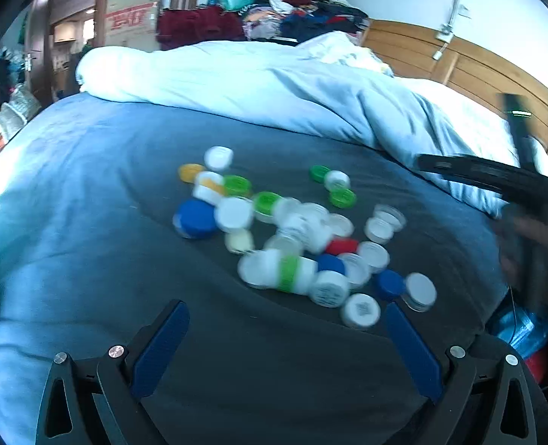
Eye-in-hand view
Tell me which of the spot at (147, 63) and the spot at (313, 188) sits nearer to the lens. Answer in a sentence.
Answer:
Out of the spot at (147, 63) and the spot at (313, 188), closest to the camera is the spot at (313, 188).
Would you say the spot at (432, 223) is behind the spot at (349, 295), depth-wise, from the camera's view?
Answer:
yes
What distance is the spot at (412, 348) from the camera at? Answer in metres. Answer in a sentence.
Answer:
The image puts the spot at (412, 348) at a depth of 0.070 metres.
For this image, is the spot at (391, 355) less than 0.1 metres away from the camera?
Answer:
no
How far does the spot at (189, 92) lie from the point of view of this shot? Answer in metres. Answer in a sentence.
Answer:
The spot at (189, 92) is at a depth of 0.544 metres.
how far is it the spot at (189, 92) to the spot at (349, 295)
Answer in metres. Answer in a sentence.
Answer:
distance from the spot at (189, 92) to the spot at (349, 295) is roughly 0.631 metres
